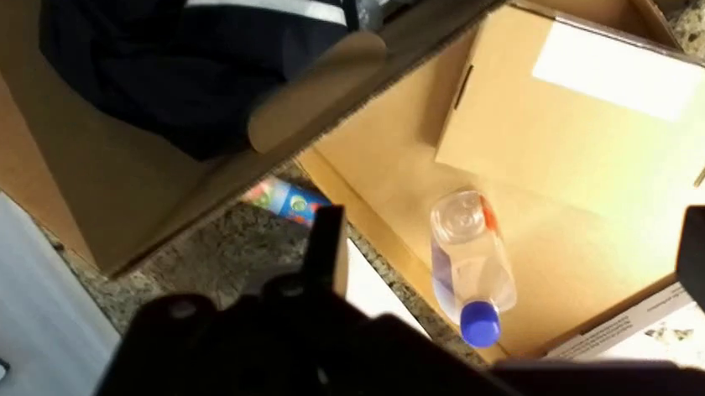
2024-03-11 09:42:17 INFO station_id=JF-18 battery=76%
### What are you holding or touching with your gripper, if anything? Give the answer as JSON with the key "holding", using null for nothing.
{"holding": null}

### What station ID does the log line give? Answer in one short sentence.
The station ID is JF-18.

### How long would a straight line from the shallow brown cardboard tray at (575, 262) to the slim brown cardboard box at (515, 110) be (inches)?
~8.1 inches.

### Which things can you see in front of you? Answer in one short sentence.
I can see cardboard boxes, a clear bottle, dark fabric with a pale stripe, a colourful tube-like item and a speckled surface.

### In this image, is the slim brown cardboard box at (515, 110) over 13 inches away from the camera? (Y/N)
Y.

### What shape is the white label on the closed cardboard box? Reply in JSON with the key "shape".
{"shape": "rectangular"}

